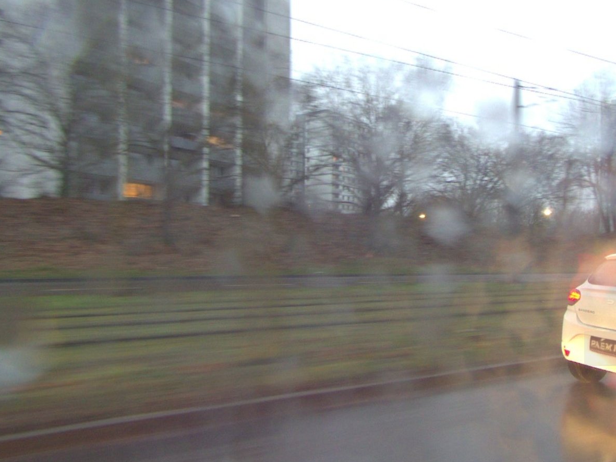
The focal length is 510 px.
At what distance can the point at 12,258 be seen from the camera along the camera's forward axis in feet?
70.7

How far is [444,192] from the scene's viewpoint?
42.1 m

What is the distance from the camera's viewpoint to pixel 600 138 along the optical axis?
23.3m

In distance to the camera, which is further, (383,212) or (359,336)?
(383,212)

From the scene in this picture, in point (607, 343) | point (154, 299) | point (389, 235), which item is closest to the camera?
point (607, 343)

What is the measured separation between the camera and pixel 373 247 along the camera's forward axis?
101ft

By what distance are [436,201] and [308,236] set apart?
47.6 ft

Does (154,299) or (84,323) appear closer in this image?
(84,323)

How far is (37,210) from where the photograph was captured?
986 inches

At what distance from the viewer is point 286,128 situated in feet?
18.7

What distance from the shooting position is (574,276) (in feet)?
15.0

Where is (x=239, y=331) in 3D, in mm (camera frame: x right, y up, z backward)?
(-1020, -1447, -7679)

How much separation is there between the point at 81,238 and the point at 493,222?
29.4m

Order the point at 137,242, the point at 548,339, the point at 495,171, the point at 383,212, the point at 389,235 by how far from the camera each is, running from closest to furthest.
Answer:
the point at 548,339 → the point at 137,242 → the point at 389,235 → the point at 383,212 → the point at 495,171

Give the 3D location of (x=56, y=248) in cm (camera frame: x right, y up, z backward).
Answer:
(-1081, -74, -2275)

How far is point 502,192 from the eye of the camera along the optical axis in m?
45.2

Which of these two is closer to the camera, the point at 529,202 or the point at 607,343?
the point at 607,343

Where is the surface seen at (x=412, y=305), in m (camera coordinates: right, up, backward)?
(2.32, -1.58, -11.23)

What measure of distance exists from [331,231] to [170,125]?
37.6 ft

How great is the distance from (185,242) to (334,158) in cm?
1470

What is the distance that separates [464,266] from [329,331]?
82.7ft

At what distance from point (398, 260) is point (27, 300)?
21.6 meters

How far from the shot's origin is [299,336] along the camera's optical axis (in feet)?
24.0
